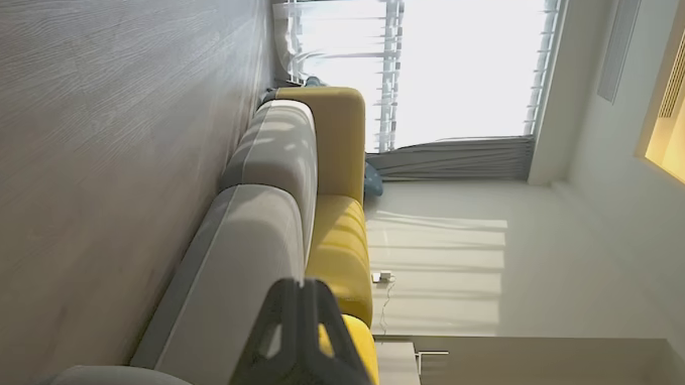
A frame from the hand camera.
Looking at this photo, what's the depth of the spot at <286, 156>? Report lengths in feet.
6.7 ft.
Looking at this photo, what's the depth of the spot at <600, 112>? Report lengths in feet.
13.0 ft.
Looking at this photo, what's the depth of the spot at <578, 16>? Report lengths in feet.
12.7 ft.
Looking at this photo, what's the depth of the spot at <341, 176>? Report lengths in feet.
10.3 ft.
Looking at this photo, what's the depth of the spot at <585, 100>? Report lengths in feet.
13.5 ft.
